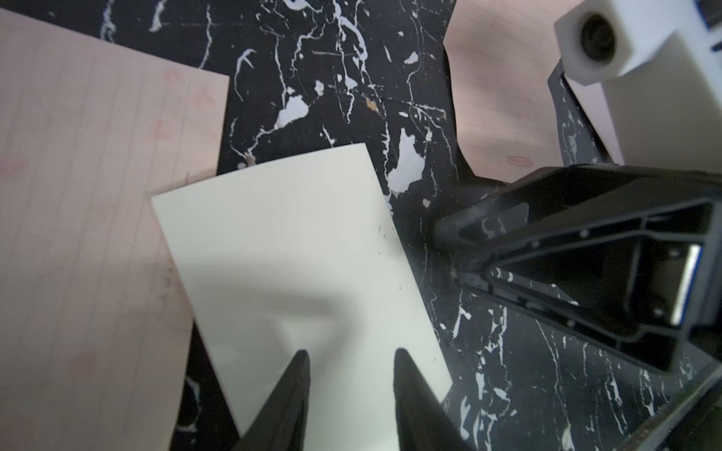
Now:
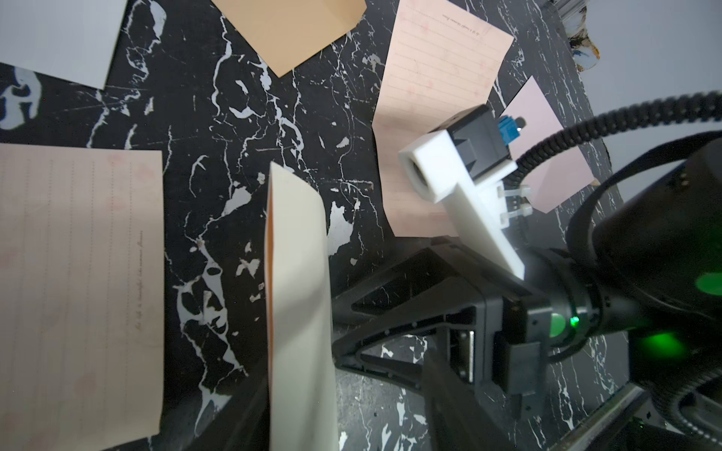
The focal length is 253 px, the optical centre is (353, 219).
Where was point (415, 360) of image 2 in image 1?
[494, 325]
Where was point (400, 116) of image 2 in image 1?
[477, 33]
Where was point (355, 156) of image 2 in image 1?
[426, 77]
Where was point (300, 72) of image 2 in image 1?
out of view
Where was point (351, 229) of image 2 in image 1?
[423, 163]
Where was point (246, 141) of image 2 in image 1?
[301, 40]
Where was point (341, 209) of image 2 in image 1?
[411, 138]
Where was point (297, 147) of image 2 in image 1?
[360, 55]
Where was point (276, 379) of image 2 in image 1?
moved
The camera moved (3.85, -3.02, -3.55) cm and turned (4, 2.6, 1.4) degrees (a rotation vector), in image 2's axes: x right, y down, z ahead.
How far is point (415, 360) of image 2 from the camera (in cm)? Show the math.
Same point in image 1: (494, 325)
Lens distortion: small, but non-square pixels can throw off triangulation
Estimated depth: about 20.4 cm
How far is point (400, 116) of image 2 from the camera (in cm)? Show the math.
Same point in image 1: (477, 33)
Lens distortion: small, but non-square pixels can throw off triangulation
Estimated depth: about 24.4 cm
